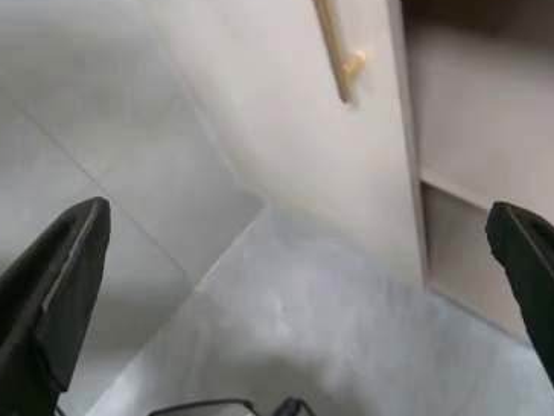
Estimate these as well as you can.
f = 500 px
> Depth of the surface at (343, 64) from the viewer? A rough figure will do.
~46 centimeters
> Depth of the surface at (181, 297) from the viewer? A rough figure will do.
~108 centimeters
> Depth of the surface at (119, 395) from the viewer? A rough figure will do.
~102 centimeters
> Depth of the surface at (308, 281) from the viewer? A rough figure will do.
~102 centimeters
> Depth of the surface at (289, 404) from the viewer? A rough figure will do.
~85 centimeters
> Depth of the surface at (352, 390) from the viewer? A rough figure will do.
~88 centimeters
